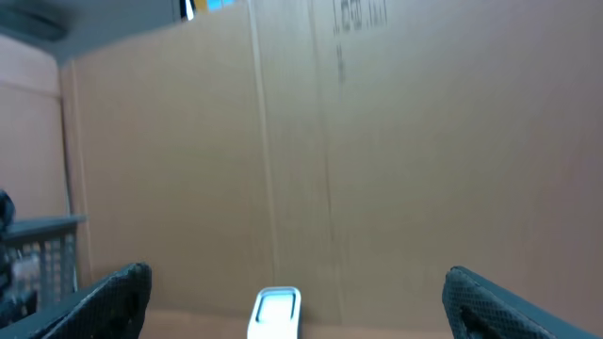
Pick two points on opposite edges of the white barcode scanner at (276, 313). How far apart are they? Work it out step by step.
Real size: about 9.0 cm
Opposite edges: (252, 313), (300, 313)
Size in pixels = 300 - 252 = 48 px
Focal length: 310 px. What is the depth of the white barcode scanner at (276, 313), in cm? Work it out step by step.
Distance from the camera = focal length * real size / size in pixels = 310 * 9.0 / 48 = 58.1 cm
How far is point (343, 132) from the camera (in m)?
0.635
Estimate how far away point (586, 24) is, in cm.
48.8
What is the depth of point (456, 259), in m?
0.562
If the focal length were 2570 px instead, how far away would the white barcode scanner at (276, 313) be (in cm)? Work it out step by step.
Distance from the camera = focal length * real size / size in pixels = 2570 * 9.0 / 48 = 481.9 cm
